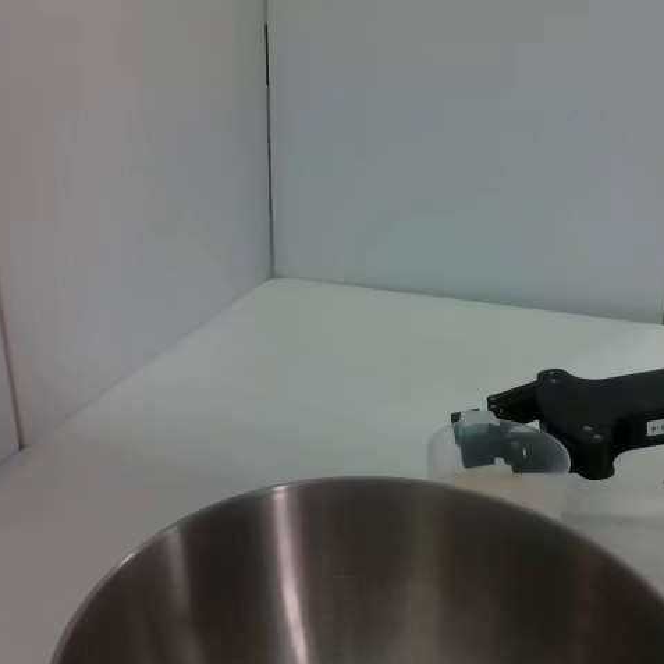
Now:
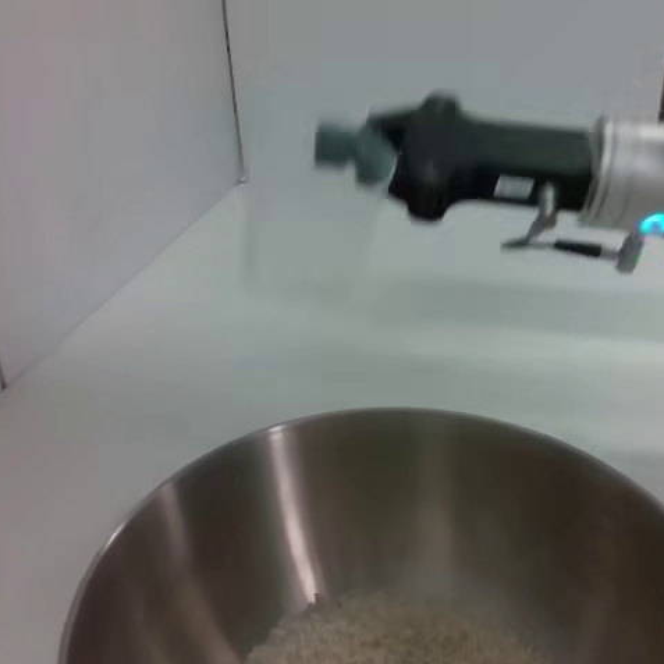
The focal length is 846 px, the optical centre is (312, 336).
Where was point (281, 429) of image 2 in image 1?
[285, 489]
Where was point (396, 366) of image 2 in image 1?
[402, 457]
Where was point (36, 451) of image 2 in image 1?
[47, 508]
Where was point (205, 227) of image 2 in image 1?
[230, 317]
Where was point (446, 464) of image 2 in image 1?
[442, 539]
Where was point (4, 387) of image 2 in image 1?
[22, 447]
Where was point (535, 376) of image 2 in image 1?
hidden
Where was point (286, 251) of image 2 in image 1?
[305, 344]
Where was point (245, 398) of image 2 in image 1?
[253, 475]
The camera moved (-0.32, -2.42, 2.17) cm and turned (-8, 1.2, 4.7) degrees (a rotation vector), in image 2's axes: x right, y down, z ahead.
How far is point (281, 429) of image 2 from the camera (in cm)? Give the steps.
In image 1: (285, 489)
Lens distortion: small
Without the rotation = (285, 489) rotated by (8, -1.2, -4.7) degrees = (275, 372)
Shift in y = 372 - 429 = -57 px
Pixels from centre = 372 - 336 = 36 px
Depth = (focal length · move down - pixels from centre · move ahead) / shift = (846 · (-2.42) - 36 · 2.17) / (-57) = (-2047.32 - 78.12) / (-57) = -2125.44 / (-57) = 37.3 cm
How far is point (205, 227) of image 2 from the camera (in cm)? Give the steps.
In image 1: (230, 317)
Lens distortion: small
Without the rotation = (230, 317) rotated by (8, -1.2, -4.7) degrees = (205, 205)
Shift in y = 205 - 227 = -22 px
Pixels from centre = 205 - 336 = -131 px
Depth = (focal length · move down - pixels from centre · move ahead) / shift = (846 · (-2.42) - (-131) · 2.17) / (-22) = (-2047.32 - (-284.27)) / (-22) = -1763.05 / (-22) = 80.1 cm
